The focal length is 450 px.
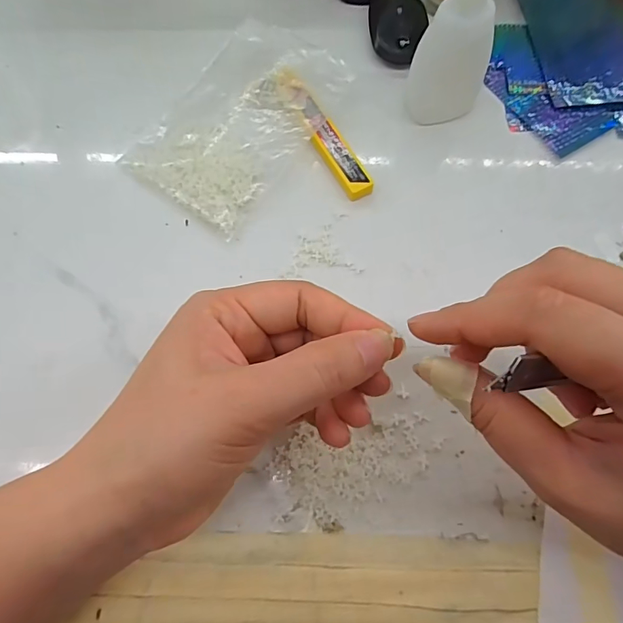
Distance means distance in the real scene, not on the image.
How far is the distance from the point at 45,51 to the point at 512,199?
0.478m

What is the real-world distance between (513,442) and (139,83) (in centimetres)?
58.2

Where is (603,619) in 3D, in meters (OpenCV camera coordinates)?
(0.123, 0.129, 0.190)

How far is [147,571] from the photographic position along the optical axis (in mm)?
195

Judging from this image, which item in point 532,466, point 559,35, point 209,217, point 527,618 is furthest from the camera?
point 559,35

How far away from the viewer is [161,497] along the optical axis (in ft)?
0.457

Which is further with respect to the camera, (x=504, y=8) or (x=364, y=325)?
(x=504, y=8)

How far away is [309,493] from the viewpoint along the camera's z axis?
0.207 meters

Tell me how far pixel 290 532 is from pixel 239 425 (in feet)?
0.305

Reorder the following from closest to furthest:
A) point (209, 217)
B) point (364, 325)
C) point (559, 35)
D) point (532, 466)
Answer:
point (532, 466)
point (364, 325)
point (209, 217)
point (559, 35)

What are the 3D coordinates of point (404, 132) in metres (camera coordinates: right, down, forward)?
(0.058, -0.112, 0.282)

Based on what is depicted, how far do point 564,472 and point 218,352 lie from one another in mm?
119

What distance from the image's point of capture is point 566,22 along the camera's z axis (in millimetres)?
306

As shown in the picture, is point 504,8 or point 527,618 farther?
point 504,8

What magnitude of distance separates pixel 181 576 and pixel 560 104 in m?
0.333

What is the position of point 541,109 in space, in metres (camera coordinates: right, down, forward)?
(0.143, -0.126, 0.281)

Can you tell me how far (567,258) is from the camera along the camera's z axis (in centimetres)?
13.9

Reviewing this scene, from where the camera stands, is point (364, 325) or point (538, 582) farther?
point (538, 582)

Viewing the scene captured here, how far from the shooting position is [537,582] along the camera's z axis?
0.634 ft

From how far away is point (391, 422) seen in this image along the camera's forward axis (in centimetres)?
21.8

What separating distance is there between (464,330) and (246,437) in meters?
0.076

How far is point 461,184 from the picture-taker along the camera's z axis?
268 millimetres

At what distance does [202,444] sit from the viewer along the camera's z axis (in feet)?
0.450
